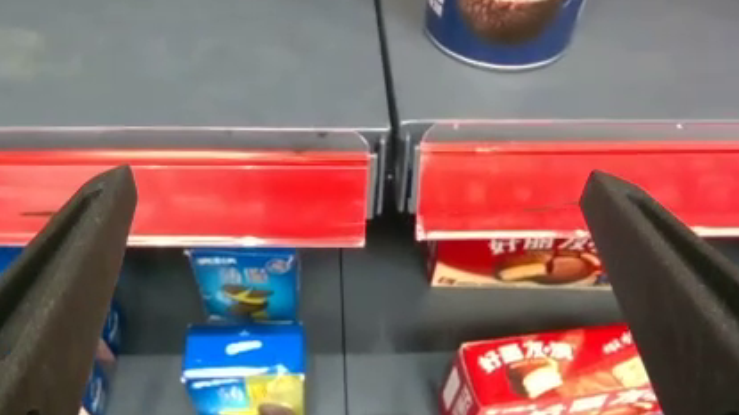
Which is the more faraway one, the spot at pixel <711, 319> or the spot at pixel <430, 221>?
spot at pixel <430, 221>
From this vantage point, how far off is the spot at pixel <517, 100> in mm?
246
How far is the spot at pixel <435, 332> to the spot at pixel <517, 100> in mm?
421
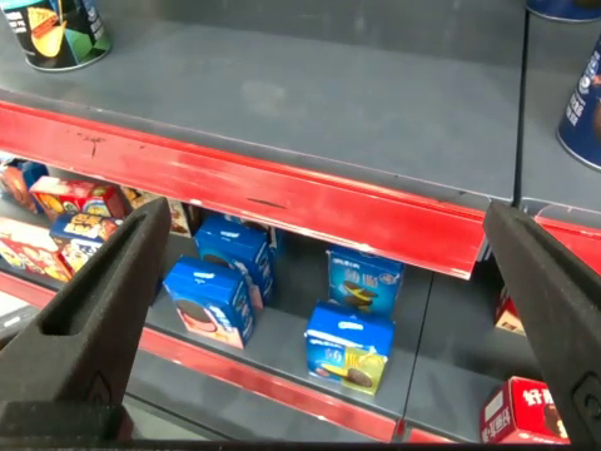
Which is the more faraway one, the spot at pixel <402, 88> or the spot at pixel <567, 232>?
spot at pixel <402, 88>
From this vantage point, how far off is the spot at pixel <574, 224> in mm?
209
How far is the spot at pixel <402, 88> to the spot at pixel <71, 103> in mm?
235
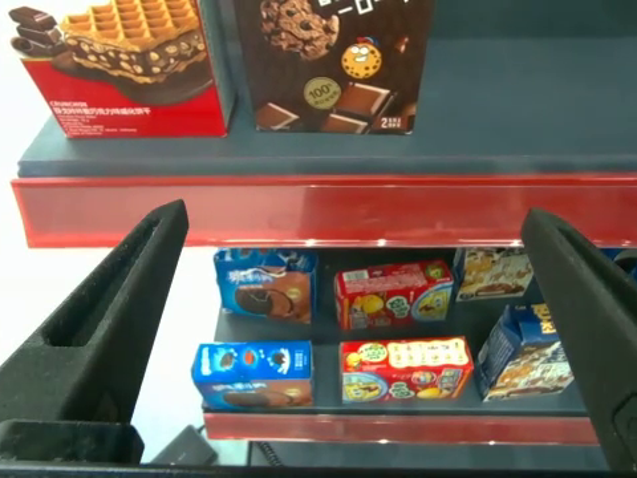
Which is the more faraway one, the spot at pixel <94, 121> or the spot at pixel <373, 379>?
spot at pixel <373, 379>
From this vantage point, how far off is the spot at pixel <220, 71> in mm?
229
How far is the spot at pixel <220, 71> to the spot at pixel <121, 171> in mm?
77
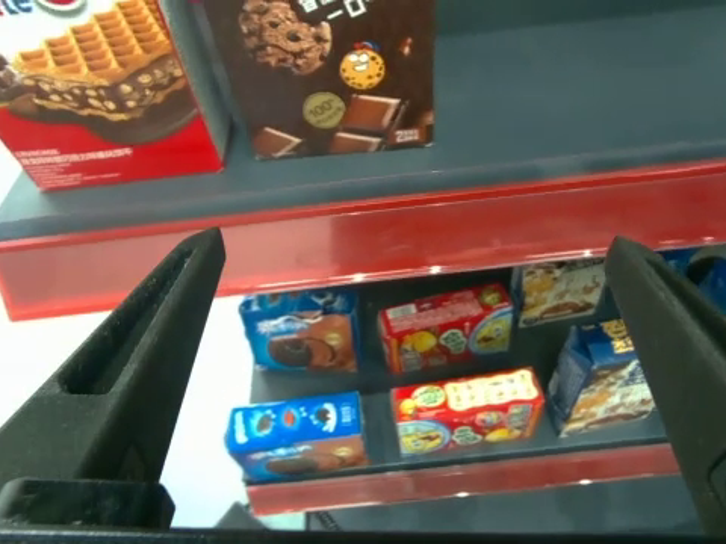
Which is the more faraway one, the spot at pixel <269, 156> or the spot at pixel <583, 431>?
spot at pixel <583, 431>
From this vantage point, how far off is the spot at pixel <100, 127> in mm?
223
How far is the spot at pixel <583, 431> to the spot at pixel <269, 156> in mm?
475
